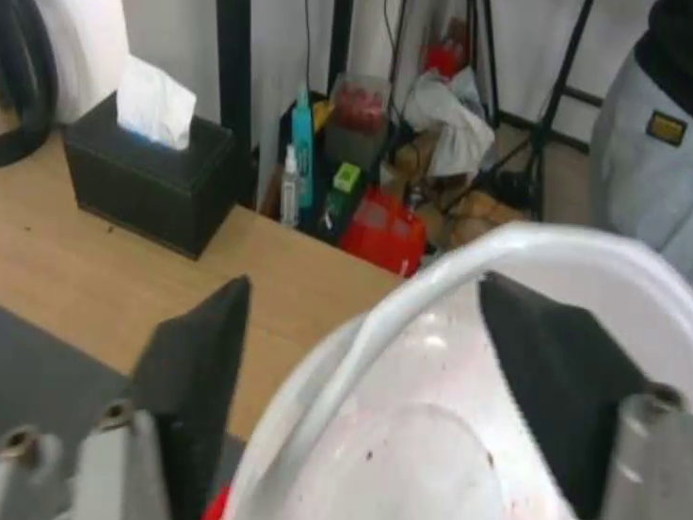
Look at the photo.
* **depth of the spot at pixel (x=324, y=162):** 1116 millimetres
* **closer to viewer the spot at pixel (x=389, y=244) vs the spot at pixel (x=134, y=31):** the spot at pixel (x=134, y=31)
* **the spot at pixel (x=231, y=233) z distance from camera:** 676 millimetres
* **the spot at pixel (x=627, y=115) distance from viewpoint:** 801 millimetres
